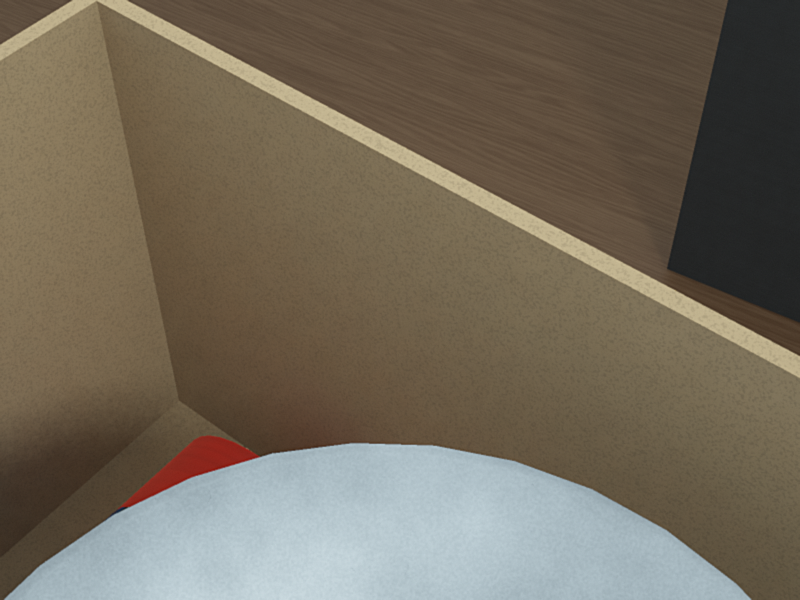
From the camera's point of view, is point (x=209, y=127) or point (x=594, y=338) farther away?
point (x=209, y=127)
What's the extra depth of point (x=350, y=393) beyond point (x=581, y=481)? Use cm. No need to be exact. Leave out the unit.
6
Distance of point (x=246, y=261) from the lens? Use cm. No need to be exact. Leave out the unit.
47
i need the depth for point (x=461, y=445)
Use cm. No need to be exact. Leave out the unit.
45
Guess how far point (x=279, y=67) is from the lens. Use cm. No need to be exact. Leave out the unit.
224
what is distance between point (x=350, y=393) and point (x=594, y=338)
Use cm. No need to be exact. Leave out the unit.
14
